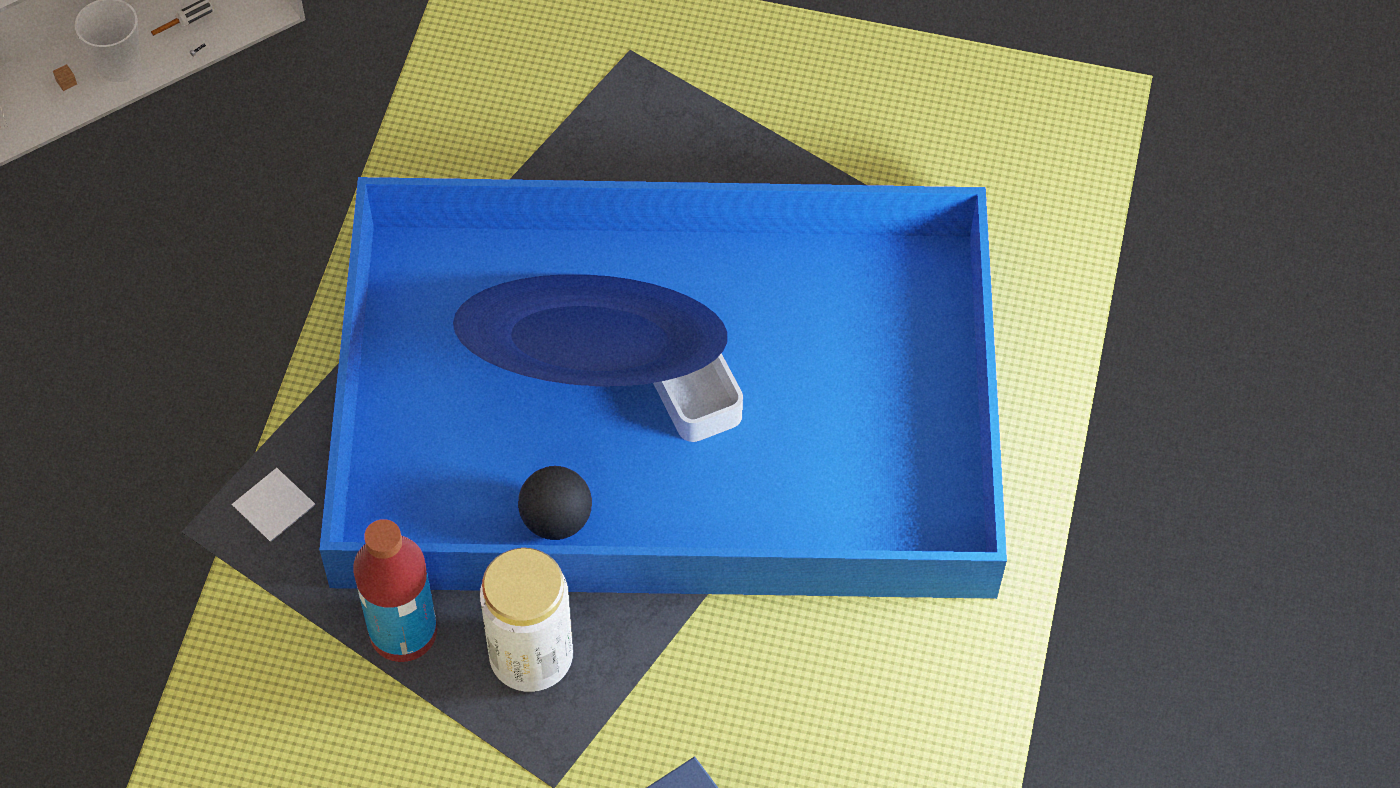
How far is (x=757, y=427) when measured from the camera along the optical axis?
7.531 ft

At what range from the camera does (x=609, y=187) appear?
7.699ft

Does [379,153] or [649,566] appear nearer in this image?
[649,566]

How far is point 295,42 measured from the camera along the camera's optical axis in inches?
139.01

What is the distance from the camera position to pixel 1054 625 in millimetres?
3068

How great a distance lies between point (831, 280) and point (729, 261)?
10.1 cm

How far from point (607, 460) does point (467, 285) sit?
23.8cm

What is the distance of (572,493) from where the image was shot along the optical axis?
2.188 m

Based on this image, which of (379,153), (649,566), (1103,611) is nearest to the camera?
(649,566)

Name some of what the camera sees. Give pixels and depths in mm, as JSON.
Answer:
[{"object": "bottle", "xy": [395, 593], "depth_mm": 2061}, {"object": "plate", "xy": [590, 330], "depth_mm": 2285}]

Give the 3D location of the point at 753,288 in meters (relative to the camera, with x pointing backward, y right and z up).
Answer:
(-2.375, 0.052, 0.102)

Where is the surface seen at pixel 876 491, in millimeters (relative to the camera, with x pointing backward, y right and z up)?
(-2262, 162, -90)

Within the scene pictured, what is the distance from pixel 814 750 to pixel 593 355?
40.9 cm

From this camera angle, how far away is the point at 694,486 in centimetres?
226.3

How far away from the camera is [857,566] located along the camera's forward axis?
2.159m

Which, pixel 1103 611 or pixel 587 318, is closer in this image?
pixel 587 318

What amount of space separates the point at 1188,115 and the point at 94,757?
1.726m

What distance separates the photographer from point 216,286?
3315 mm
